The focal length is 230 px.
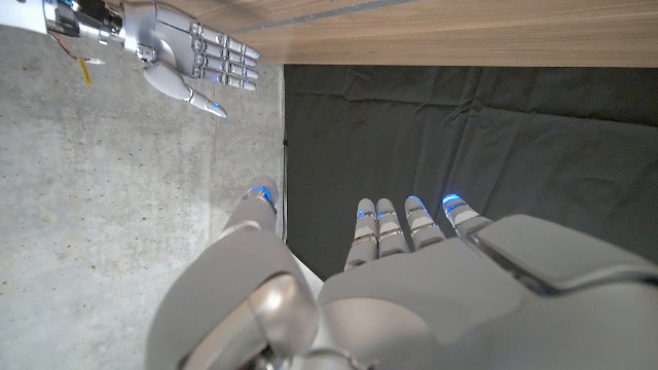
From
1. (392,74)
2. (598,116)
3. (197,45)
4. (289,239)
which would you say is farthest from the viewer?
(289,239)

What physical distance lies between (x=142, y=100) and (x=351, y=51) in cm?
66.4

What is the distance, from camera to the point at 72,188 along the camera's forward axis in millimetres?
659

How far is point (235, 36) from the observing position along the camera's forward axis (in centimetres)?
65.7

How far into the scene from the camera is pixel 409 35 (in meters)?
0.405

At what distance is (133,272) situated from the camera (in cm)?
84.1

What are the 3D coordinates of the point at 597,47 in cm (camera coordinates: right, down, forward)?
(37.2, -19.0, 31.7)

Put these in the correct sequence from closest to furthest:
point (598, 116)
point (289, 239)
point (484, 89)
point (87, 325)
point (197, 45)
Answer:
point (197, 45)
point (598, 116)
point (484, 89)
point (87, 325)
point (289, 239)

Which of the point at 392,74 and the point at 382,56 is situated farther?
the point at 392,74

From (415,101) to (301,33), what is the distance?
1.148ft

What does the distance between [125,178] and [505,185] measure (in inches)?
43.56

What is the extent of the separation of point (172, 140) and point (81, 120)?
0.718ft

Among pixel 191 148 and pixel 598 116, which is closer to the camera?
pixel 598 116

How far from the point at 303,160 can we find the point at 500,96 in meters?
0.744

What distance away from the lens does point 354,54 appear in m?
0.577

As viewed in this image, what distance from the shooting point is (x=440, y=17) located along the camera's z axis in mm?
329

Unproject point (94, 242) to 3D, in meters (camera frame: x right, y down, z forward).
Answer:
(-0.758, 0.135, 0.731)

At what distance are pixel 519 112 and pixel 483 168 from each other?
130 millimetres

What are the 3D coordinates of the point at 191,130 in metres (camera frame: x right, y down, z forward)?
(-0.513, -0.227, 0.845)

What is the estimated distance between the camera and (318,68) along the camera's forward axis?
0.877 m

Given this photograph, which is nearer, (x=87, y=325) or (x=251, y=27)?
(x=251, y=27)

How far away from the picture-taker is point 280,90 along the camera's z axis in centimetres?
106.0

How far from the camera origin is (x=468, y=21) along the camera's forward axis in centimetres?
32.1
